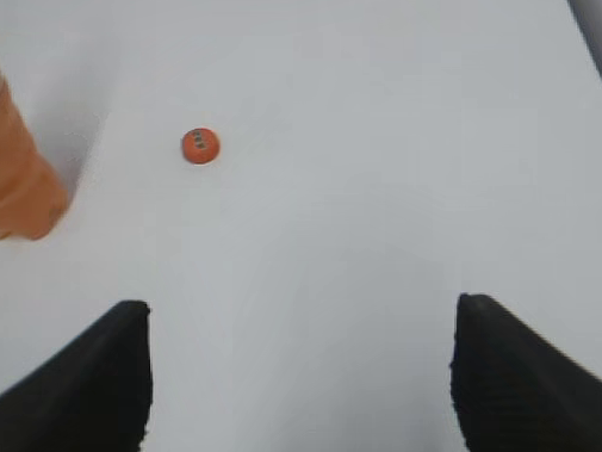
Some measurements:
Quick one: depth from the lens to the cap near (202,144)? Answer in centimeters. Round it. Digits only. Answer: 46
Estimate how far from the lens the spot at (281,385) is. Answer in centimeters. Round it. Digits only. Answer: 36
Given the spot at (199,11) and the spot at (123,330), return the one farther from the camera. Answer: spot at (199,11)
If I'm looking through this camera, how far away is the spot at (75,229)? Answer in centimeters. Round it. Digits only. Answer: 44
